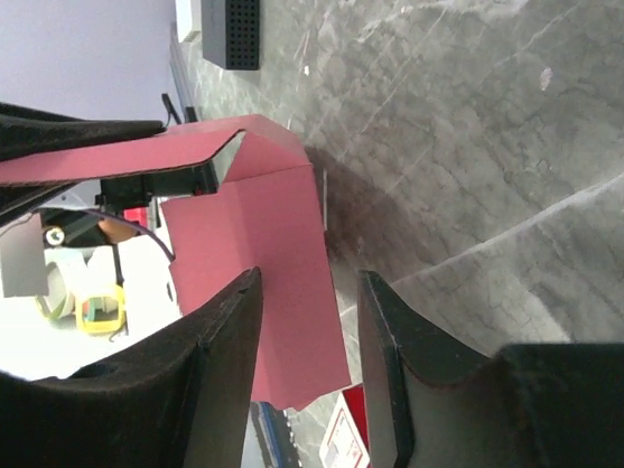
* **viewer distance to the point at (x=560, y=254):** 5 inches.
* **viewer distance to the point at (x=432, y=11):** 7 inches.
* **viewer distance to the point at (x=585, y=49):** 5 inches.
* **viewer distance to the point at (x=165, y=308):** 125 inches.
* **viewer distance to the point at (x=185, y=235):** 6 inches.
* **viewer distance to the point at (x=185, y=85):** 28 inches.
